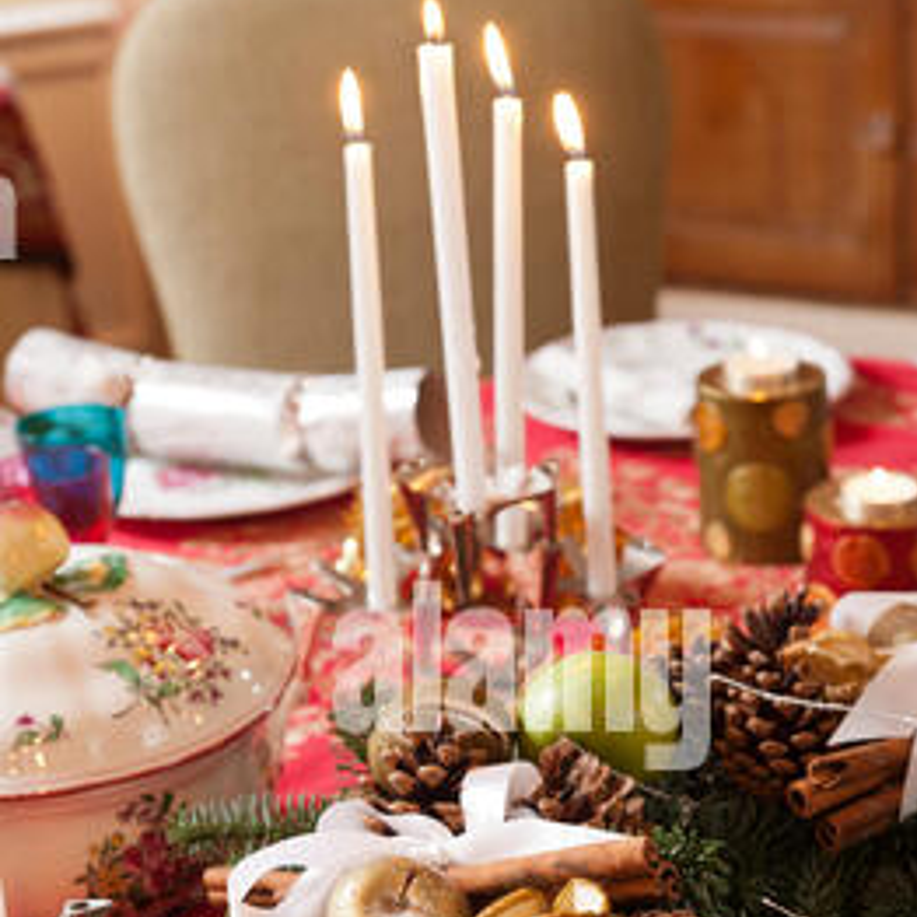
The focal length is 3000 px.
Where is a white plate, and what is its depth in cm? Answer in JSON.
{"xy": [663, 372], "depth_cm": 183.6}
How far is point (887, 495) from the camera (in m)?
1.477
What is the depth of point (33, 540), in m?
1.291
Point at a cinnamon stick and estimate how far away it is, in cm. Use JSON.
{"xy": [516, 873], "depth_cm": 113.1}
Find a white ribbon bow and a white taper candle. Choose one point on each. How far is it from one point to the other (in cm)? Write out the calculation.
White ribbon bow: pixel (334, 859), depth ≈ 113.9 cm
White taper candle: pixel (372, 351), depth ≈ 139.2 cm
Gap across the image ≈ 22.4 cm
Depth gap = 139.2 − 113.9 = 25.3 cm
Distance = √(gap across the image² + depth gap²) = √(22.4² + 25.3²) = 33.8 cm
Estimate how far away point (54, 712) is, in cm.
126.2
